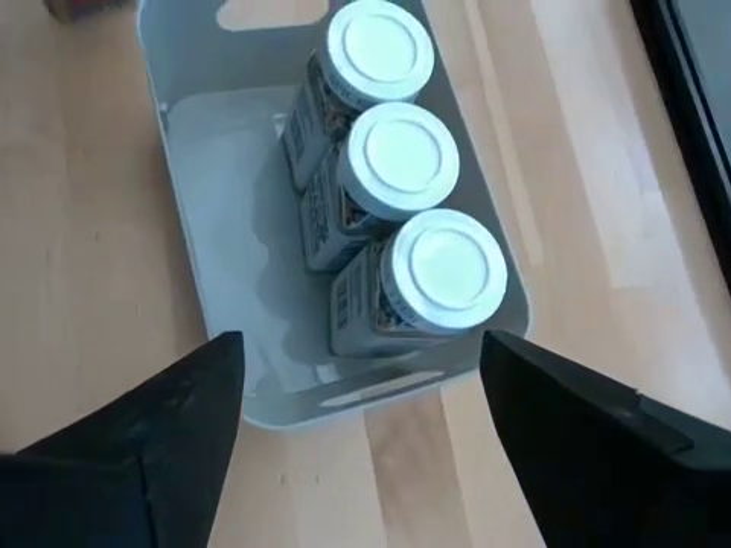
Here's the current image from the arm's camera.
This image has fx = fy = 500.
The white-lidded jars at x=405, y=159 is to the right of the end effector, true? Yes.
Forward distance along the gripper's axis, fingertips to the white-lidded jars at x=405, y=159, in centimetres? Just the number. 9.1
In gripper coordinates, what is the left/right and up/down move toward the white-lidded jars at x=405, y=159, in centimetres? right by 2.2; up by 3.1
